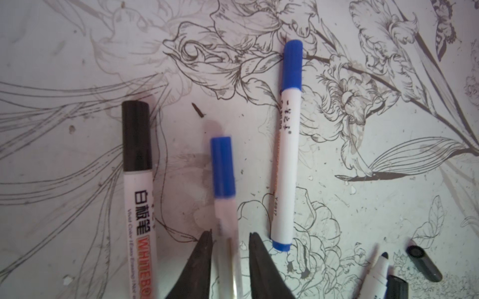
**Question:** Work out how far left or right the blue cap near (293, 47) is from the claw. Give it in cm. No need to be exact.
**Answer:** Right: 5 cm

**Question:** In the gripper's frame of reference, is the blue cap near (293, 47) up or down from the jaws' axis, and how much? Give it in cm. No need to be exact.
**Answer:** Up: 9 cm

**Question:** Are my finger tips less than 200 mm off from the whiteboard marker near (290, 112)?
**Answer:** Yes

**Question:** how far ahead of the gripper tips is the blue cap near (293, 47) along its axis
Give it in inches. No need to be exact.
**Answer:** Around 3 in

